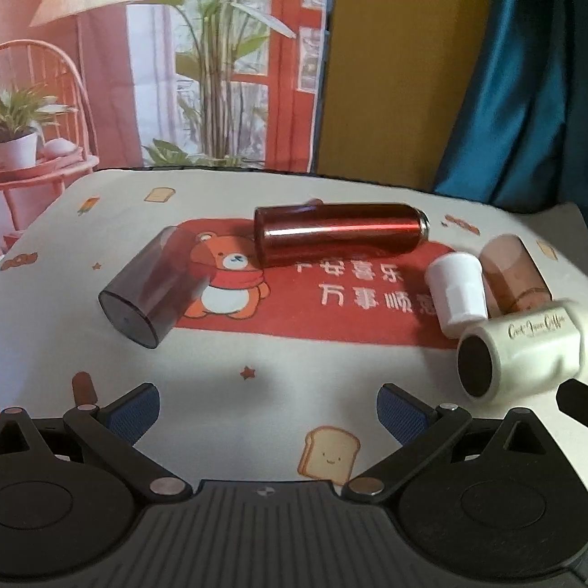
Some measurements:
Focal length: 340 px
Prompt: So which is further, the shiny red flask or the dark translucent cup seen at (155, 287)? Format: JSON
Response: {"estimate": "shiny red flask"}

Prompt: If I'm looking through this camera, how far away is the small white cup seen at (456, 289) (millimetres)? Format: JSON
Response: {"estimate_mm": 282}

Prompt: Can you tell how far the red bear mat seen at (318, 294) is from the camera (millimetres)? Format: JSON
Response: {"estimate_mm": 338}

